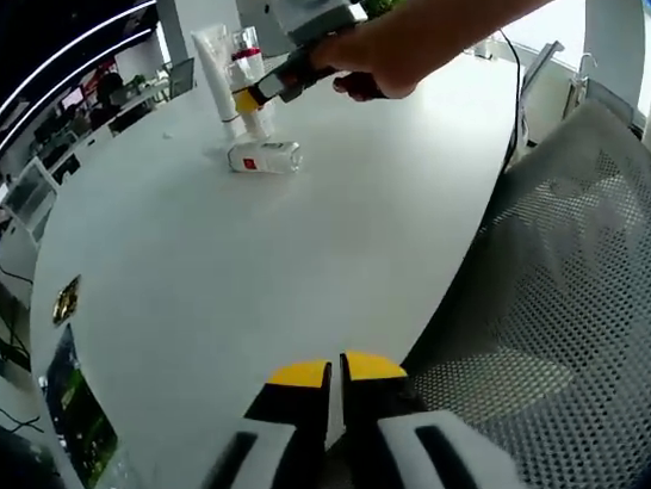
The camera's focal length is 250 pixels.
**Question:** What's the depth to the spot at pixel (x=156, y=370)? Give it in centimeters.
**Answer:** 13.9 centimeters.

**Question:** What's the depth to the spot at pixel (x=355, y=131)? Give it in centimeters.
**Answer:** 30.2 centimeters.

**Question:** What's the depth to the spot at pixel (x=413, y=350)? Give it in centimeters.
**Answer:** 13.8 centimeters.

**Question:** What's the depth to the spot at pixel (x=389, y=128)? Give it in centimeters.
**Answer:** 30.2 centimeters.

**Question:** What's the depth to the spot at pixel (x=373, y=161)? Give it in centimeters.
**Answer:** 25.5 centimeters.

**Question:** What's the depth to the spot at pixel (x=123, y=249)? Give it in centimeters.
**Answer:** 22.7 centimeters.

